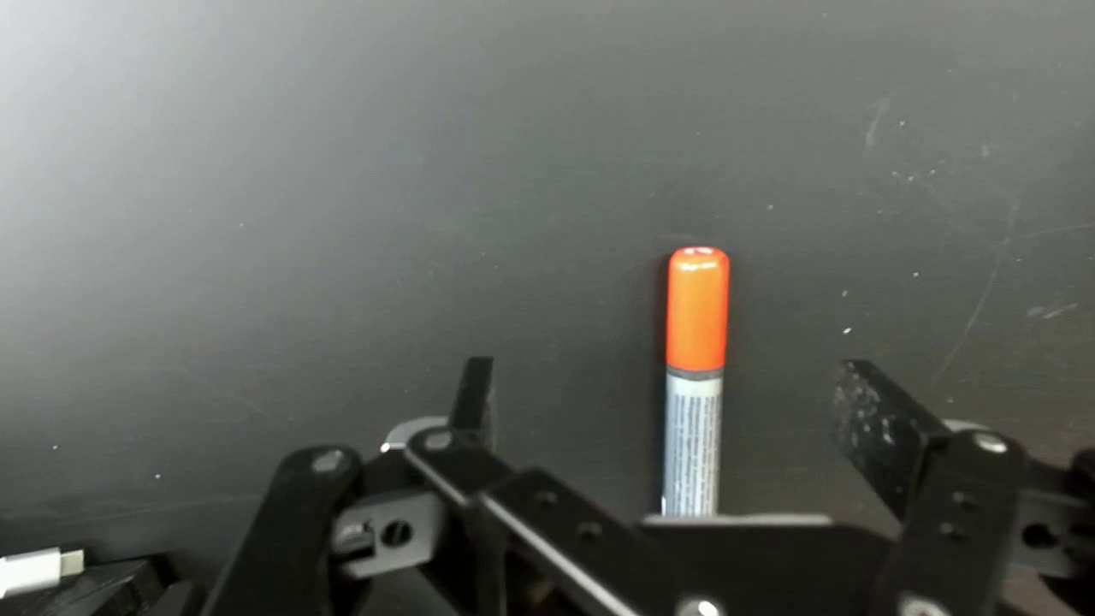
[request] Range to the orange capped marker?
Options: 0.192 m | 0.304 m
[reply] 0.192 m
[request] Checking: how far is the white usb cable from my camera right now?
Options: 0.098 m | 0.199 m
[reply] 0.199 m
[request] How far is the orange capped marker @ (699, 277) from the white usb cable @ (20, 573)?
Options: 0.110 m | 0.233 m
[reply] 0.233 m
